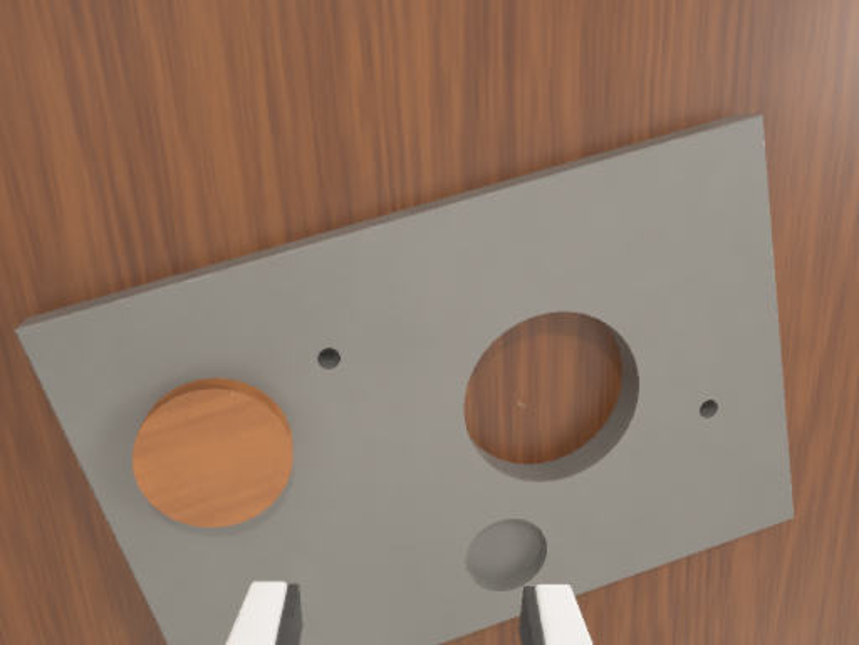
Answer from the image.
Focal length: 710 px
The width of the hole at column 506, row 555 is 2.2 centimetres.
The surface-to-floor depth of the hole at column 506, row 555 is 0.4 centimetres.
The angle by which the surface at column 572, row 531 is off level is 0 degrees.
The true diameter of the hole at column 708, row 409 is 0.5 centimetres.
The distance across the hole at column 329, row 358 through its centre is 0.5 centimetres.
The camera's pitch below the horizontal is 69 degrees.
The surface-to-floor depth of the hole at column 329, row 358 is 0.8 centimetres.
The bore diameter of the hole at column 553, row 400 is 4.6 centimetres.
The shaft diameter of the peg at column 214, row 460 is 3.4 centimetres.
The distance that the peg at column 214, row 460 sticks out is 0.6 centimetres.
